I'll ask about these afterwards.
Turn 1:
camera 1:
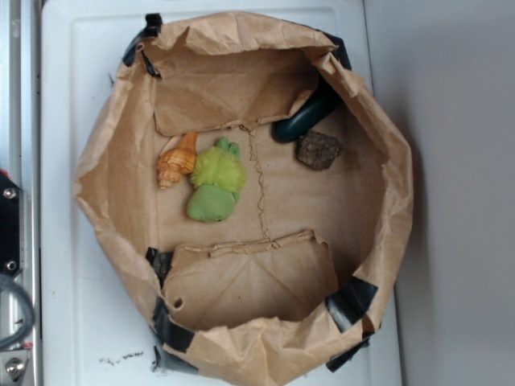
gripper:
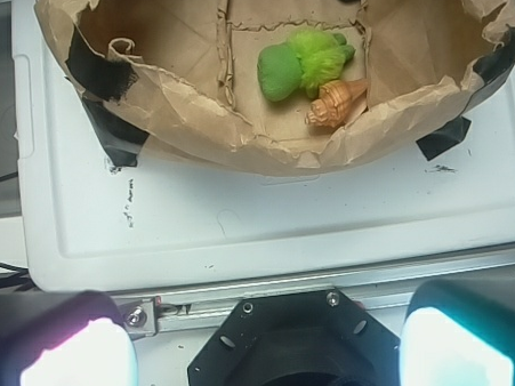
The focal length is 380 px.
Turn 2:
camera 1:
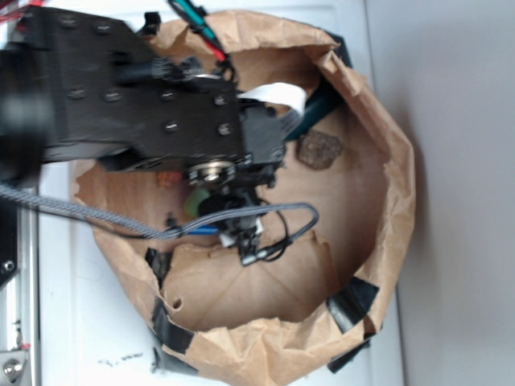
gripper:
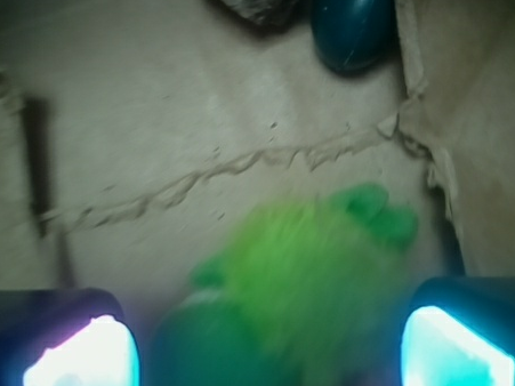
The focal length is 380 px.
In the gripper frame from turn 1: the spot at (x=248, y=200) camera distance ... 28.1 centimeters.
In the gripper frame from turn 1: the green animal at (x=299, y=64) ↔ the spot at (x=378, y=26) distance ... 8.0 centimeters.
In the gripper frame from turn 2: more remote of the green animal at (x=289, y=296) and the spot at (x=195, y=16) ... The spot at (x=195, y=16).
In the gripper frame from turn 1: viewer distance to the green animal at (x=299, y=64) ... 25.7 centimeters.
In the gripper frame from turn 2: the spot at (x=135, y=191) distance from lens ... 10.5 centimeters.
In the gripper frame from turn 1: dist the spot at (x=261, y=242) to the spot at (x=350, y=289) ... 7.3 centimeters.
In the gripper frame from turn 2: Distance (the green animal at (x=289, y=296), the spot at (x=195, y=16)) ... 8.2 centimeters.
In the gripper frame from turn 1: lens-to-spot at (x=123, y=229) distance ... 28.2 centimeters.
